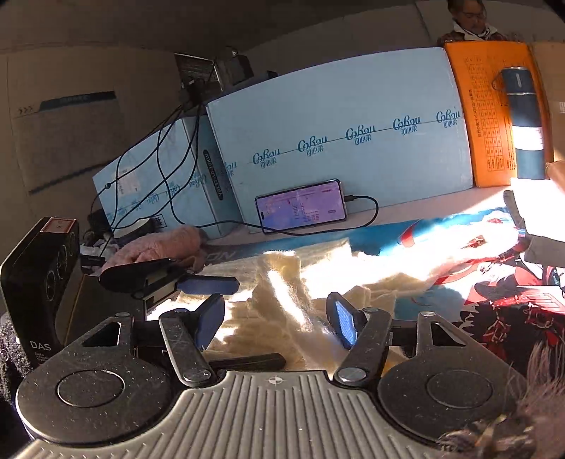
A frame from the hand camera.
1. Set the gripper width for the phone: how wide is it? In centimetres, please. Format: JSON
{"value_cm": 6.8}
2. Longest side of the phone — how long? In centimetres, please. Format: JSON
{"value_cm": 15.5}
